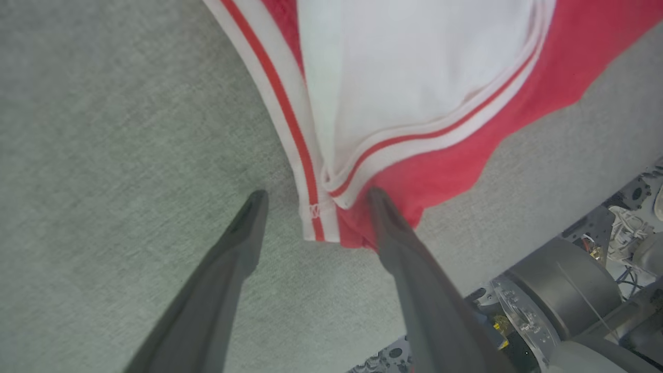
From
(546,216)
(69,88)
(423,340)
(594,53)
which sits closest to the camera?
(423,340)

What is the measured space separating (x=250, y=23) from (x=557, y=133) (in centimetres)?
15.4

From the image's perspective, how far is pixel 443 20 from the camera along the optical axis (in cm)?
9.4

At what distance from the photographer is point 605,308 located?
31.0cm

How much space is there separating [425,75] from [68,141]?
0.454ft

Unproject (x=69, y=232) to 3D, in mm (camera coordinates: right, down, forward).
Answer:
(-109, 23, 99)

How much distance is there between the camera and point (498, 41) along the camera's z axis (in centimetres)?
10.0

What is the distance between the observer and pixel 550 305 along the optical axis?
0.338 metres

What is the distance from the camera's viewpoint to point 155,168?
97 millimetres

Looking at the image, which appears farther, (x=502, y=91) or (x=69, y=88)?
(x=502, y=91)

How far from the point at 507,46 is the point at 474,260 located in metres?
0.120

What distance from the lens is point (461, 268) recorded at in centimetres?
15.5

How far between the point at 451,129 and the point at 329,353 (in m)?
0.153

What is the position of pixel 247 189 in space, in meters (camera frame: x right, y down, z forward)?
(-0.035, 0.005, 0.106)

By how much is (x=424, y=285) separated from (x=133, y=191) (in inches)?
4.35

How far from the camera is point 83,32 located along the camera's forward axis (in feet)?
0.262

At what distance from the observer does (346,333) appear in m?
0.155

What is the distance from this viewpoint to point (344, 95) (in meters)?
0.098

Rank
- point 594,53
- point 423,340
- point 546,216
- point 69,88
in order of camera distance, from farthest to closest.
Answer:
point 546,216, point 594,53, point 69,88, point 423,340

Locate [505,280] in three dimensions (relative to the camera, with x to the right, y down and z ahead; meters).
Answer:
(0.281, 0.167, 0.403)

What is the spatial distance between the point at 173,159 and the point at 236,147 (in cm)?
2.5

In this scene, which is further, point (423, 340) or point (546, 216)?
point (546, 216)
